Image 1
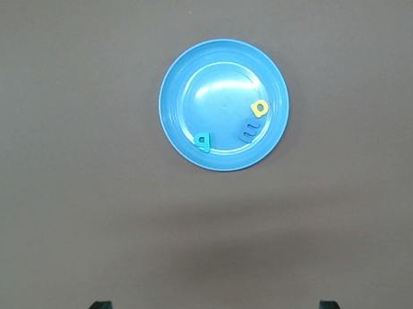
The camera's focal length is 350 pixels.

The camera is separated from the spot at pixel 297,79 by 54.5 cm.
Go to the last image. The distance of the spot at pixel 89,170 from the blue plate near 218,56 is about 27.7 cm.
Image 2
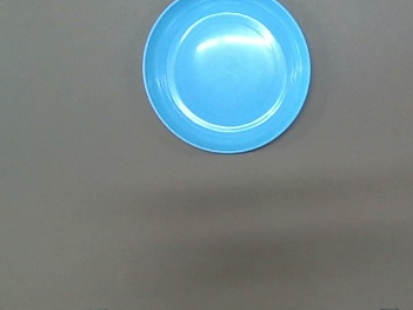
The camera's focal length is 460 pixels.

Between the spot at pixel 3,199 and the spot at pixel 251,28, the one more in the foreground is the spot at pixel 251,28.
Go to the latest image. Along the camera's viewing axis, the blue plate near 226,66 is 55.3 cm out.
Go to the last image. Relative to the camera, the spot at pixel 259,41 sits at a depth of 54.3 cm.
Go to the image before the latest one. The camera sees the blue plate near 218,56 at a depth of 54.2 cm.
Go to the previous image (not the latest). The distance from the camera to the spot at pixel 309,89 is 54.4 cm.
